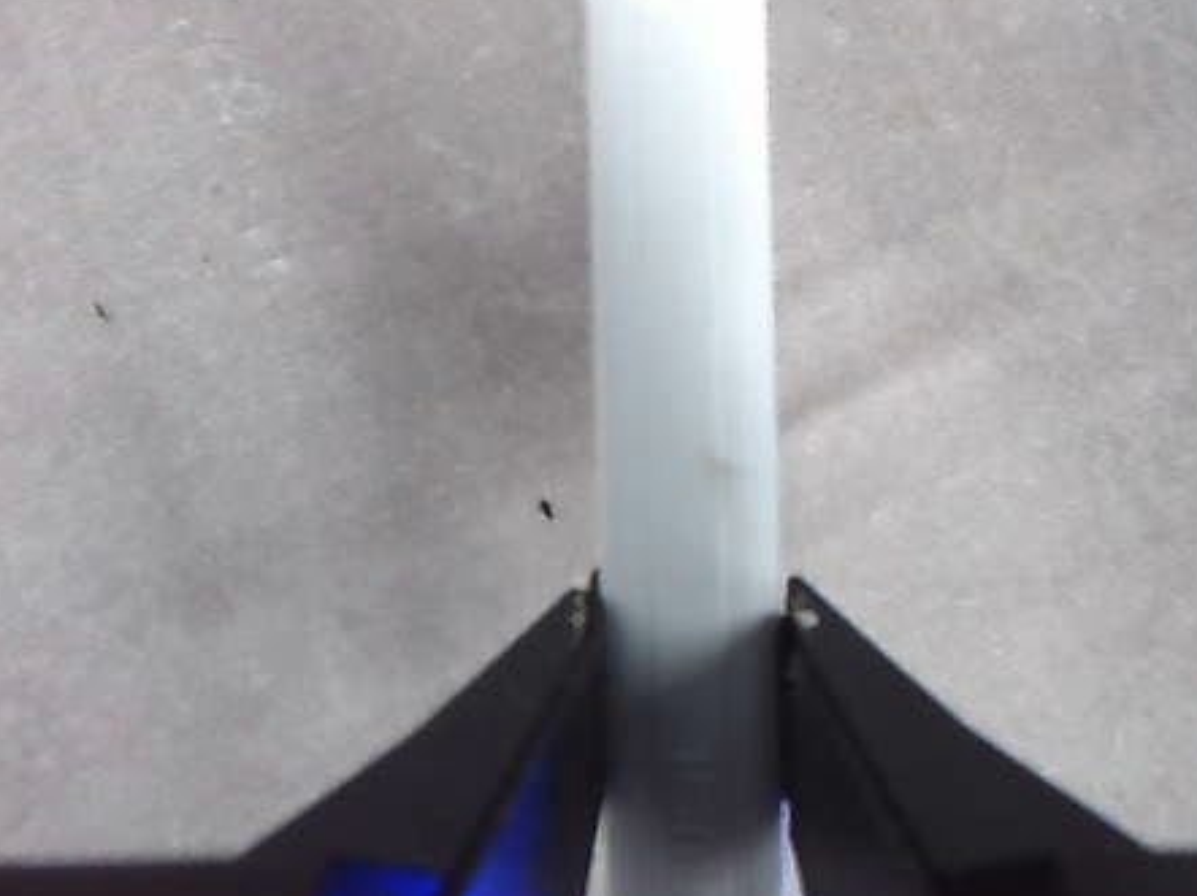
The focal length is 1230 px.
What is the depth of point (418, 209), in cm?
33.3
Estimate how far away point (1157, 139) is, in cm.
35.0
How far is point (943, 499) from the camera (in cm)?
31.5
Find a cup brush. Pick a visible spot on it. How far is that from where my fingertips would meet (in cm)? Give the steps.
Where the fingertips would meet: pixel (691, 620), depth: about 13.3 cm
Cup brush: pixel (678, 209), depth: about 11.5 cm
Forward = object depth - fingertip depth = 11.5 - 13.3 = -1.8 cm
Right of the fingertips: about -0.1 cm
Down from the fingertips: about -4.2 cm
Straight-line distance = sqrt(forward^2 + right^2 + down^2) = sqrt((-1.8)^2 + (-0.1)^2 + (-4.2)^2) = 4.6 cm
